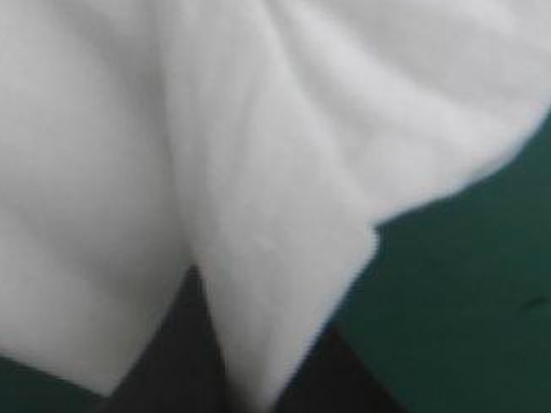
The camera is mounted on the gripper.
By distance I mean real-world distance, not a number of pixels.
Euclidean pixel (118,15)–pixel (178,361): 6.2 cm
pixel (316,79) z-depth: 13.4 cm
range to pixel (338,146): 13.7 cm
pixel (345,83) ↔ pixel (32,69) distance: 5.2 cm
which farther pixel (32,69) vs pixel (178,361): Pixel (32,69)
viewer distance to pixel (10,153): 13.9 cm
pixel (338,146)–pixel (10,153) distance: 5.5 cm
depth reading for pixel (345,83): 13.4 cm
